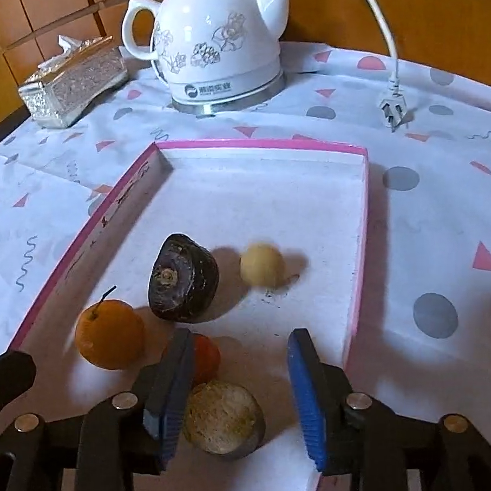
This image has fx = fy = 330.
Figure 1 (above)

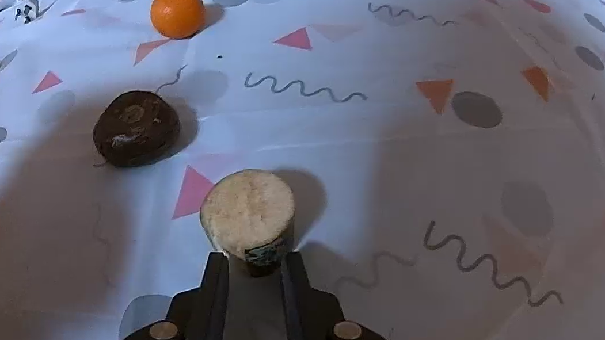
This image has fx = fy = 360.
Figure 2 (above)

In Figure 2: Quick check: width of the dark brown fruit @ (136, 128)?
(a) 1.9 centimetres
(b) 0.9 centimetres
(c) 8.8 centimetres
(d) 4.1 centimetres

(d) 4.1 centimetres

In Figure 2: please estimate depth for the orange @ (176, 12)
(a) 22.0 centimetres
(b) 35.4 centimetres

(a) 22.0 centimetres

